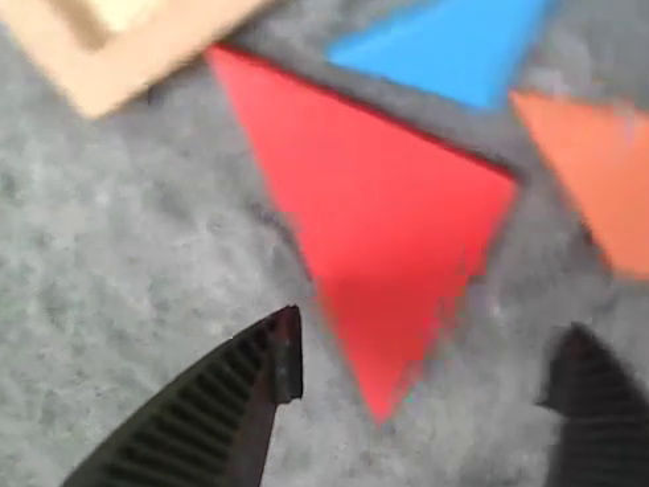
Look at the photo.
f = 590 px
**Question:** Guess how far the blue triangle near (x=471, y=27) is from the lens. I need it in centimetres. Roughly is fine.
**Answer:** 11 centimetres

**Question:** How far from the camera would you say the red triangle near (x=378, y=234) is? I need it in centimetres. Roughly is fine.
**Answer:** 13 centimetres

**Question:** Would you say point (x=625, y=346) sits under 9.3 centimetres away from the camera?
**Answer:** no

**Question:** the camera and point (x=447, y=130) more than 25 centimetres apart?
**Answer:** no

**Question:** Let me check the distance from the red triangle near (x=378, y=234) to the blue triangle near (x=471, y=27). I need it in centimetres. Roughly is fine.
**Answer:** 5 centimetres

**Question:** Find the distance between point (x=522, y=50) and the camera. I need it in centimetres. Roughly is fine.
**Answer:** 11 centimetres

